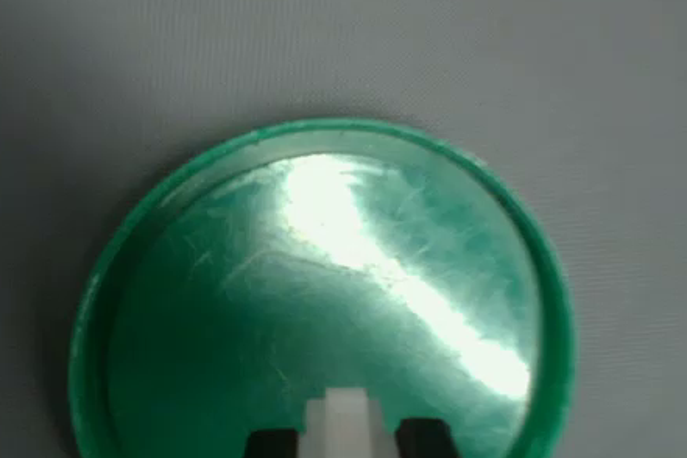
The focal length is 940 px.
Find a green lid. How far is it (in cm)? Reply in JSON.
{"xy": [268, 317], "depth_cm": 16.0}
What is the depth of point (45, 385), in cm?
16.0
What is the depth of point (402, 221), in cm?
15.9
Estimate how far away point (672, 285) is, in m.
0.17
